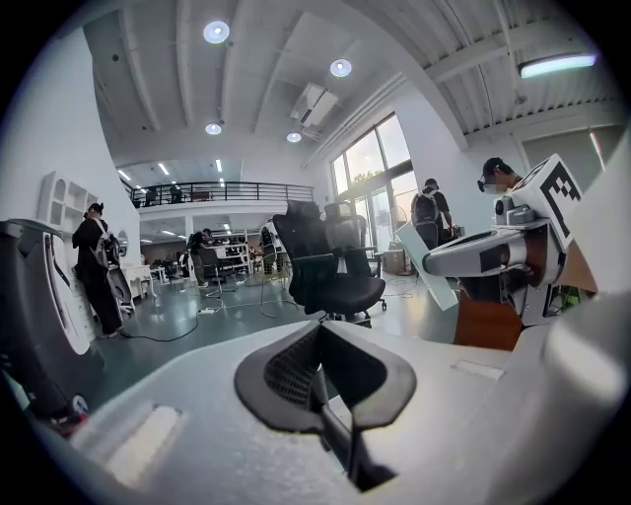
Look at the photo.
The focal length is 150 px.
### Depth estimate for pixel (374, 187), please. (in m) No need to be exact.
4.3

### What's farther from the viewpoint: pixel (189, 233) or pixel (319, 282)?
pixel (189, 233)

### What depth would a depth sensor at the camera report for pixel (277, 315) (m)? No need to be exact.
1.7

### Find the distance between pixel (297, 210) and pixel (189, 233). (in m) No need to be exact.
5.2

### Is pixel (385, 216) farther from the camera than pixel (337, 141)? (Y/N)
N

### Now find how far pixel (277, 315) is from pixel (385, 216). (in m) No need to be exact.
4.0

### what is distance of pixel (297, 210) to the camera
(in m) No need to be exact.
1.1

